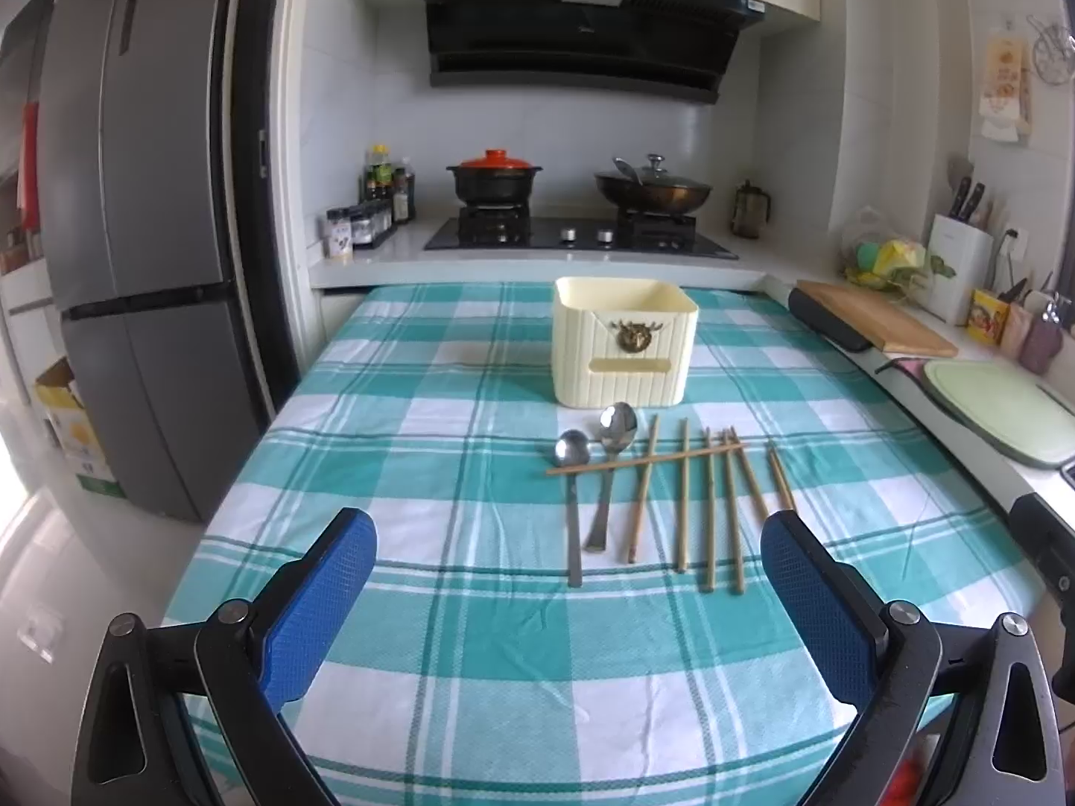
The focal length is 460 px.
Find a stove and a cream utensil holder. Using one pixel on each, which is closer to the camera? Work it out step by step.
Stove: pixel (480, 226), depth: about 110.3 cm
Cream utensil holder: pixel (621, 334), depth: about 50.7 cm
Depths: 50.7 < 110.3
Closer to the camera: cream utensil holder
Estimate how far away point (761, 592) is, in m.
0.320
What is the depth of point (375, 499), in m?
0.396
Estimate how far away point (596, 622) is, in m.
0.300
